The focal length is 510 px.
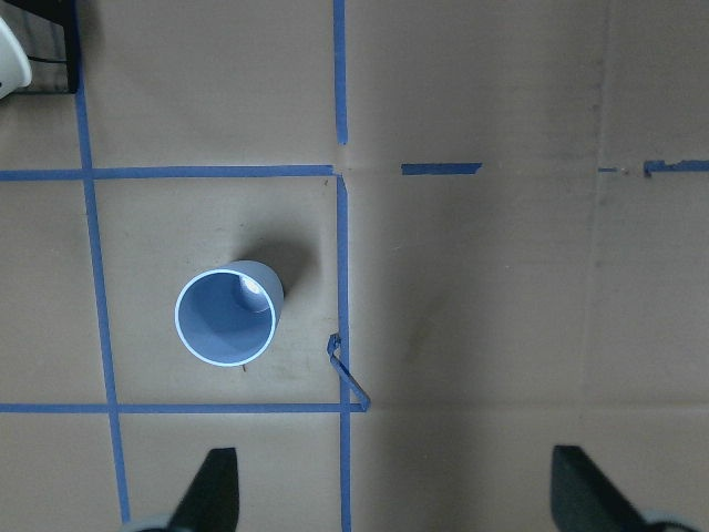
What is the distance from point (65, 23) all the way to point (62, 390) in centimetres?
35.2

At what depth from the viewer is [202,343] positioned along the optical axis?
16.49 inches

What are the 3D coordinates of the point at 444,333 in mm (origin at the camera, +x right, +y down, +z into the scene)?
(84, 67, 504)

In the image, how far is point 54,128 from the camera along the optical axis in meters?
0.472

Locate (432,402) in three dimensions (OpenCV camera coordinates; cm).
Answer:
(7.4, 13.9, 51.9)

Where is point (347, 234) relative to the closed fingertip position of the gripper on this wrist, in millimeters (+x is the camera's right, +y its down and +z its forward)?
(-23, -88, 327)

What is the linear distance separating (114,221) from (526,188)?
0.390 meters

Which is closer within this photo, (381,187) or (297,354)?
(381,187)

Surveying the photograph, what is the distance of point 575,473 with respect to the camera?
13.0 cm

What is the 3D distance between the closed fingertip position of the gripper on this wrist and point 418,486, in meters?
0.419

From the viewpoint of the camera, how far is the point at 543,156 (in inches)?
18.48

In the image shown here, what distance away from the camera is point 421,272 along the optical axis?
49.3 cm

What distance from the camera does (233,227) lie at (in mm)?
488

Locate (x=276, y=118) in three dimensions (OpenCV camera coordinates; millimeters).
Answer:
(-76, -134, 467)

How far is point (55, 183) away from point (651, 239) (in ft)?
1.852

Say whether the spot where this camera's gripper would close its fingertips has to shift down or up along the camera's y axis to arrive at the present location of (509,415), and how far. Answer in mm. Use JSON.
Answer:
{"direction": "down", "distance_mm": 94}

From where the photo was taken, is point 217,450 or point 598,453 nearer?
point 217,450

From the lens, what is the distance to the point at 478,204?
1.572ft

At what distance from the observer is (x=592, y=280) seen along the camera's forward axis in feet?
1.612

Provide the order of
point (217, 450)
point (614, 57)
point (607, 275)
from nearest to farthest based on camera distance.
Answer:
point (217, 450) < point (614, 57) < point (607, 275)

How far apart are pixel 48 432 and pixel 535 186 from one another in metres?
0.551

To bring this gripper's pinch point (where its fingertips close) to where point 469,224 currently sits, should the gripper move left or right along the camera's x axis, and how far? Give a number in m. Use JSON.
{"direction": "right", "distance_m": 0.092}

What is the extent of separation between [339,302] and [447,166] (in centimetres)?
16.4

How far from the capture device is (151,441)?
1.751 feet

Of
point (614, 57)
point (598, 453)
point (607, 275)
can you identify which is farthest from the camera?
point (598, 453)

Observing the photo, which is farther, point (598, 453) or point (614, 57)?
point (598, 453)

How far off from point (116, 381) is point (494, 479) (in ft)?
1.320
